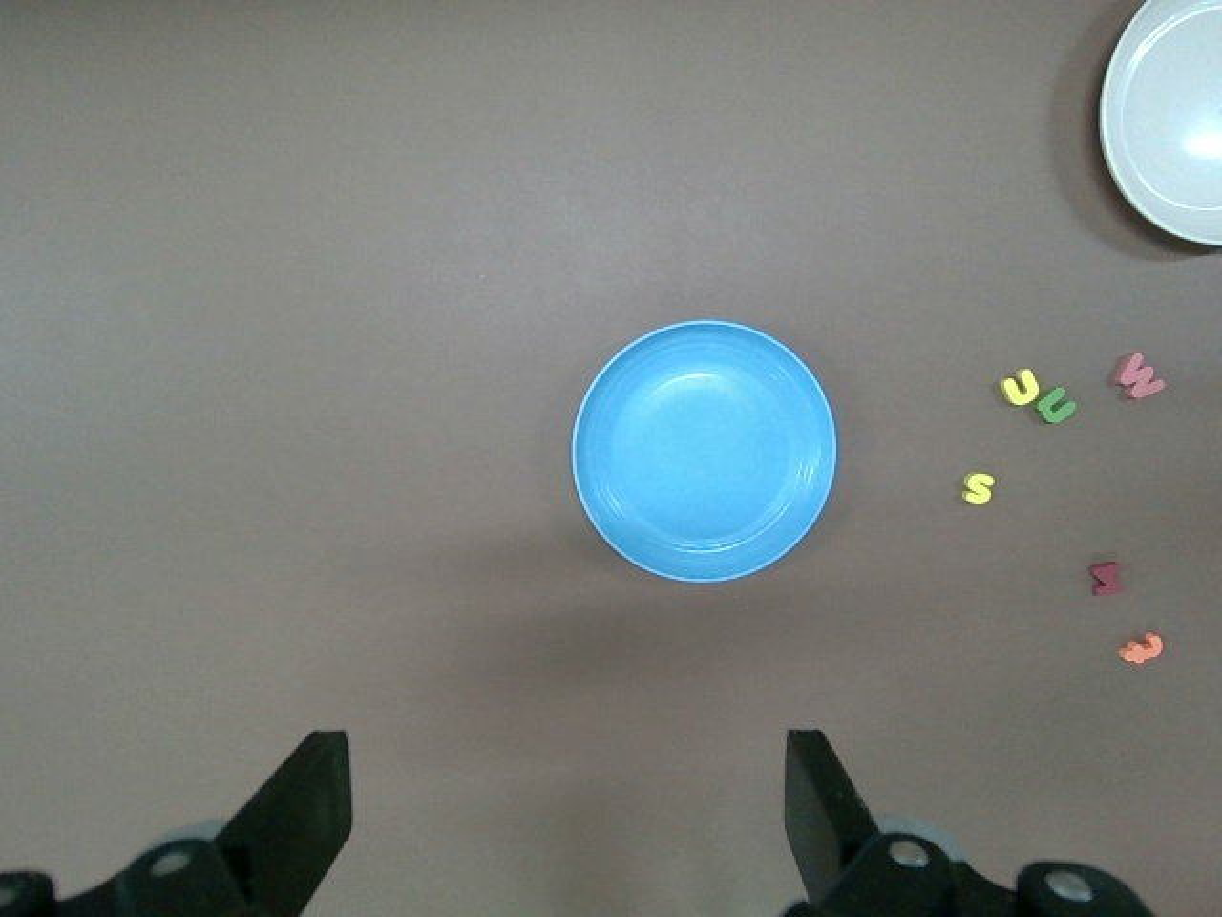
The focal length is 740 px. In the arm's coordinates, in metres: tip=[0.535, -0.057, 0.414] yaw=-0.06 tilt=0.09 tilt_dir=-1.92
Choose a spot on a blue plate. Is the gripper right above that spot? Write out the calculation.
Blue plate: at (707, 428)
Where the gripper would land: (617, 455)
Offset right in the image ≈ 0.069 m
Offset up in the image ≈ 0.019 m
Image right, in the arm's axes = (cos(yaw), sin(yaw)) = (cos(-0.06), sin(-0.06)) = (0.998, -0.060)
Image up, in the arm's axes = (-sin(yaw), cos(yaw)) = (0.060, 0.998)
Move = offset right · image right + offset up · image up = 0.069 · (0.998, -0.060) + 0.019 · (0.060, 0.998) = (0.070, 0.015) m
Target = tip + move = (0.535, -0.057) + (0.070, 0.015) = (0.605, -0.042) m
Distance to move = √(0.070² + 0.015²) = 0.072 m
Lined up (within 0.02 m)? 0.072 ≥ 0.02, so no
